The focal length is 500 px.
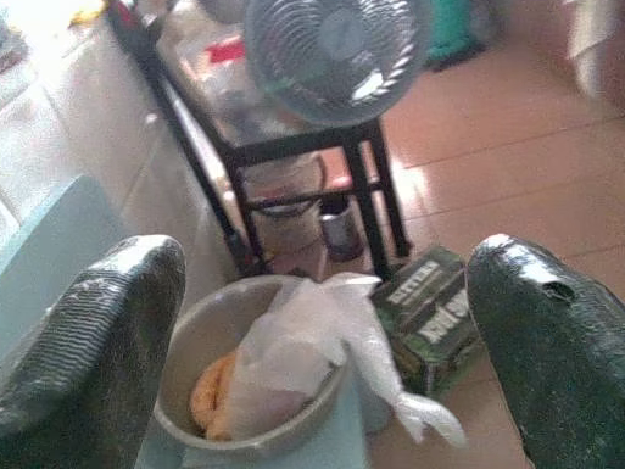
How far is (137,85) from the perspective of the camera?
99.5cm

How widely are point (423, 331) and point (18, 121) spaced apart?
2.397 feet

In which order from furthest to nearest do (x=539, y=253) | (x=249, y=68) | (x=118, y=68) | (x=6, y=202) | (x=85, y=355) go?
(x=118, y=68)
(x=249, y=68)
(x=6, y=202)
(x=539, y=253)
(x=85, y=355)

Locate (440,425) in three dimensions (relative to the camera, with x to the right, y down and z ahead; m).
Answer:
(0.192, 0.287, 0.750)

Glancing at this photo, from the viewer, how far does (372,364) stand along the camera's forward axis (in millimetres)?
666

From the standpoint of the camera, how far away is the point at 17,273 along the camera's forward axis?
51.6 cm

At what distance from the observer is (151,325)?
0.081 meters

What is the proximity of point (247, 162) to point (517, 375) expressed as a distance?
1099 mm

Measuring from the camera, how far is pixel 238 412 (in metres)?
0.647

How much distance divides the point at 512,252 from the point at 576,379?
0.027m

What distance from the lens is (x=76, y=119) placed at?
746 mm

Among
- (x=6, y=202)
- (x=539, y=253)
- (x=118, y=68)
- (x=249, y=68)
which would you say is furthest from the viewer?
(x=118, y=68)

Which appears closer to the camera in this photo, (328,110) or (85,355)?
(85,355)

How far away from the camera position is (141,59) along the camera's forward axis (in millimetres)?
993

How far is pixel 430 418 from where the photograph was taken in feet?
2.457

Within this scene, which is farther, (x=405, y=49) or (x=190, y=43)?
(x=190, y=43)

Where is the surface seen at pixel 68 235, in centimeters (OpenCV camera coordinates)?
(-30.2, 0.2, 60.9)

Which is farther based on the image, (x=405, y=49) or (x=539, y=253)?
(x=405, y=49)

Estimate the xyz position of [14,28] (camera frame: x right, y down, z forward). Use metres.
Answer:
(-0.392, -0.271, 0.641)

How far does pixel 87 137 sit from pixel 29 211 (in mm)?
211

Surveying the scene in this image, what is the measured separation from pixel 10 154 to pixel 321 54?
1.337 feet

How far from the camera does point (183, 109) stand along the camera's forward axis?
109.5 centimetres

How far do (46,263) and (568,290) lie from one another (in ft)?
1.959
